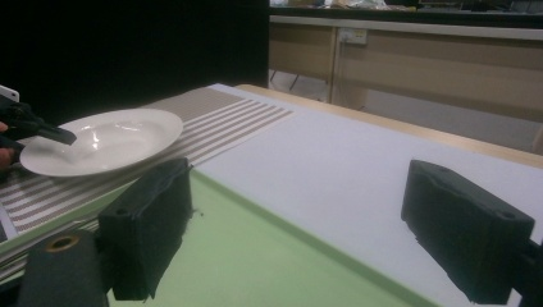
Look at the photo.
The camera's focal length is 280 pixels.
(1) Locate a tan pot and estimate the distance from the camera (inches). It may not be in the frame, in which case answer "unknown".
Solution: unknown
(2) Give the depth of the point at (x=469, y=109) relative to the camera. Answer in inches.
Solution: Around 51.6 inches.
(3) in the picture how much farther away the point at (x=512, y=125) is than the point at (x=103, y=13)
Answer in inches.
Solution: Around 27.7 inches.
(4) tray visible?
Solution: Yes.
